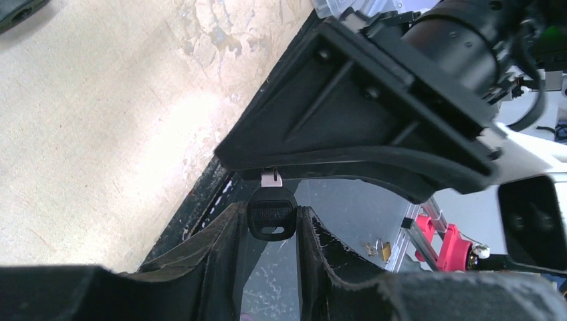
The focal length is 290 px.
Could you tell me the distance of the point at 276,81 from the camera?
0.143m

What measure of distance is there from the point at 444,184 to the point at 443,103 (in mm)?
37

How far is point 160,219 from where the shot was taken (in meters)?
0.328

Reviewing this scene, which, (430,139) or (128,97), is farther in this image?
(128,97)

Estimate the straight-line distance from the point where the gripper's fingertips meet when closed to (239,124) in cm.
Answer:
4.7

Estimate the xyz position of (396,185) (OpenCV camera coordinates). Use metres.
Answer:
(0.064, 0.014, 0.168)

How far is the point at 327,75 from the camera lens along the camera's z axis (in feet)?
0.465

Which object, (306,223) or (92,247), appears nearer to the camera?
(306,223)

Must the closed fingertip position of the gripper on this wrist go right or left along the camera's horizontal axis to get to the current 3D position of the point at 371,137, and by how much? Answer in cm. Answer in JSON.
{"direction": "right", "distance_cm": 4.8}

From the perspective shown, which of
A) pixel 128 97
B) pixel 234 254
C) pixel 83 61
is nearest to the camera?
pixel 234 254

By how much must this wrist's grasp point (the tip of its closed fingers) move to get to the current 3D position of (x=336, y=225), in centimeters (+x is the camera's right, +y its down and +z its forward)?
(10.2, 9.7, 40.4)

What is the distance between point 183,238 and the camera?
0.353 m

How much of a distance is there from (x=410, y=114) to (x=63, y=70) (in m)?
0.293

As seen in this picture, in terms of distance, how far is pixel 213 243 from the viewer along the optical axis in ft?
0.299

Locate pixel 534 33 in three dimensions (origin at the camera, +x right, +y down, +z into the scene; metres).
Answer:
(0.128, -0.066, 0.147)

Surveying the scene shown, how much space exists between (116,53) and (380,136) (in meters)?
0.277

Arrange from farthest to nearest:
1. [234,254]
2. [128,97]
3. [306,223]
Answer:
[128,97] → [306,223] → [234,254]

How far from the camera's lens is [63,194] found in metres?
0.263

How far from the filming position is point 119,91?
0.289 meters

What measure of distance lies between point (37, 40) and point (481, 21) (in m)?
0.326

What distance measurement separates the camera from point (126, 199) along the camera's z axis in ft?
0.988

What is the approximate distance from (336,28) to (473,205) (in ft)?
8.785

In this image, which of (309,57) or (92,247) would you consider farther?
(92,247)

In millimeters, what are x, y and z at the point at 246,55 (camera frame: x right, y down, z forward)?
(-56, -144, 393)

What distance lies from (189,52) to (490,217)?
2571 mm

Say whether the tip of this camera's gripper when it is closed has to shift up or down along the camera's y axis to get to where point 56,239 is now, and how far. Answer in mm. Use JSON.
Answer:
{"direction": "down", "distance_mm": 47}

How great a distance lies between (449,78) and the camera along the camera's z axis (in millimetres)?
128
